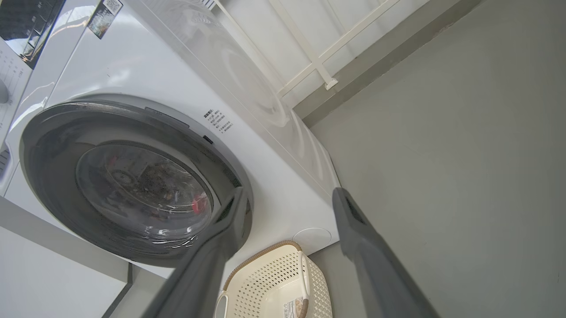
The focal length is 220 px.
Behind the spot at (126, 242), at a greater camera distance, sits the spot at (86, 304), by 0.95 metres.
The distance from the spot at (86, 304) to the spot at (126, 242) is 1.59 metres.
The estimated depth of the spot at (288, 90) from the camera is 1.33 metres.
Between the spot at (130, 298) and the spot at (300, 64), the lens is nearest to the spot at (300, 64).
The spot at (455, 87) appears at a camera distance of 0.73 metres.
